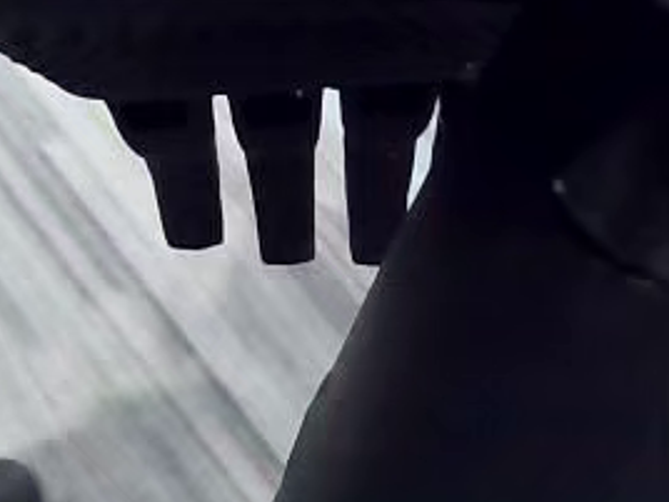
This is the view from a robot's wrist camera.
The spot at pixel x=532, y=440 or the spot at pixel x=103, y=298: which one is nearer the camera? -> The spot at pixel x=532, y=440
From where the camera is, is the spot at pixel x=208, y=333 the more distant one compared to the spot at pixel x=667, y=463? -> Yes
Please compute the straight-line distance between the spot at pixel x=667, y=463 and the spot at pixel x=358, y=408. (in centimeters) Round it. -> Approximately 3 cm
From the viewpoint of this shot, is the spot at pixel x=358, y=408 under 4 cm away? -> No
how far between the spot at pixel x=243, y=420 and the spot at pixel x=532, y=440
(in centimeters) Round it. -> Approximately 56 cm
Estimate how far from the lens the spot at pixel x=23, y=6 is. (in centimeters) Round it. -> Approximately 7 cm
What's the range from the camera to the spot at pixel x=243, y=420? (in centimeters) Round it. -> Approximately 60 cm
